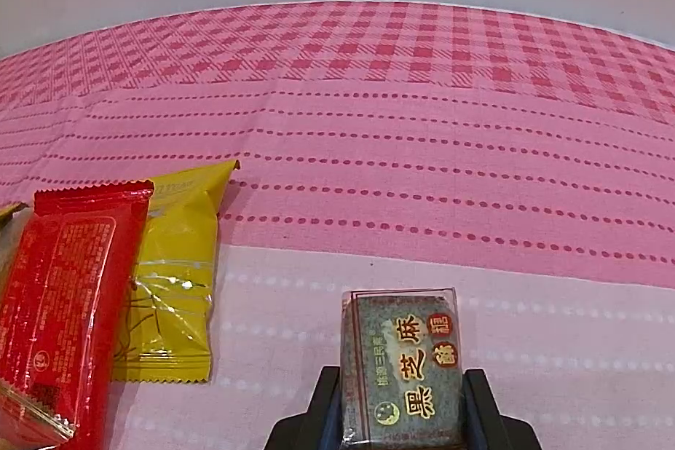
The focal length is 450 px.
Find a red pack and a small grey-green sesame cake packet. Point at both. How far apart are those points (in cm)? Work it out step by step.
Red pack: pixel (66, 289), depth: about 11.8 cm
Small grey-green sesame cake packet: pixel (402, 341), depth: about 11.3 cm
Difference in the image plane: about 11.1 cm
Depth difference = 11.8 - 11.3 = 0.5 cm
Straight-line distance = sqrt(difference in the image plane^2 + depth difference^2) = sqrt(11.1^2 + 0.5^2) = 11.1 cm
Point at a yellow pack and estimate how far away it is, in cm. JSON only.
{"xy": [163, 341], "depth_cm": 12.8}
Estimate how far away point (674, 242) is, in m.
0.170
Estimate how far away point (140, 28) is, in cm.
34.9
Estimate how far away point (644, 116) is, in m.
0.237
